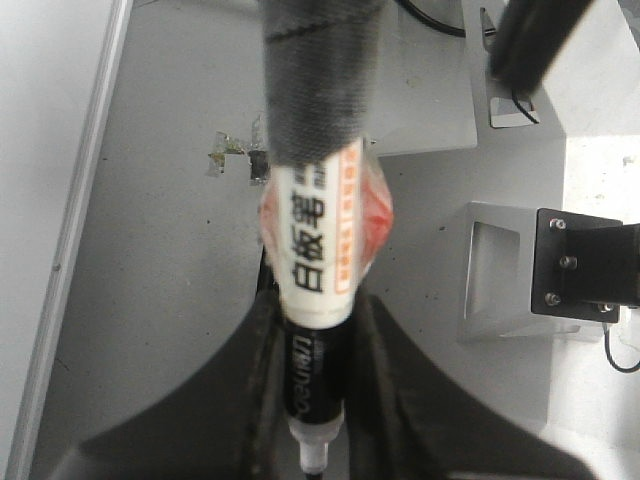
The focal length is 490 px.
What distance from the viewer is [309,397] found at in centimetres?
11.2

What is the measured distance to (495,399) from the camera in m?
0.499

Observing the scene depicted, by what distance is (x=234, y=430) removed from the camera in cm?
6.3

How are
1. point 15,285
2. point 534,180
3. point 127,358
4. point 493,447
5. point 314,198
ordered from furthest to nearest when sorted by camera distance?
point 127,358 → point 534,180 → point 15,285 → point 314,198 → point 493,447

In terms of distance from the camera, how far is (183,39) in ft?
3.593

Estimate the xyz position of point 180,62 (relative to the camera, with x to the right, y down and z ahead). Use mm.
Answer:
(-310, -343, 1088)

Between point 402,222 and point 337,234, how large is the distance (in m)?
0.611

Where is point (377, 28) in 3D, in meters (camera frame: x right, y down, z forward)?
(0.009, -0.031, 0.080)

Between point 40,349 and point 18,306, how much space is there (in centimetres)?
3.7

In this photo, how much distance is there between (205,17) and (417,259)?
2.585ft

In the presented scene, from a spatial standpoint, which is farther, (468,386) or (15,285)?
(468,386)

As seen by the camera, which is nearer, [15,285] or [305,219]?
[305,219]

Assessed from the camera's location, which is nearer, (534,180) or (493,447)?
(493,447)

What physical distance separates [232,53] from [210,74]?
0.072 meters

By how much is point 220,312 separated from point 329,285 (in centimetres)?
99.8

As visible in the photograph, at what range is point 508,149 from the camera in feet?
1.780

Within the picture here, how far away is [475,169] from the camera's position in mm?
584

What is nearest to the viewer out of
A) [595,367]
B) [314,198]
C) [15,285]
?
[314,198]

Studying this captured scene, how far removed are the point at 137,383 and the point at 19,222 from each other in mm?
783

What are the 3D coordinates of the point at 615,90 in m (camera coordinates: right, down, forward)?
(0.274, -0.118, 0.459)

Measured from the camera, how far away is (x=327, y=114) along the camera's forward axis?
0.268 feet

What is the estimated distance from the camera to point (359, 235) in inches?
4.09

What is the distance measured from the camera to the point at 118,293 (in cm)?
101.0
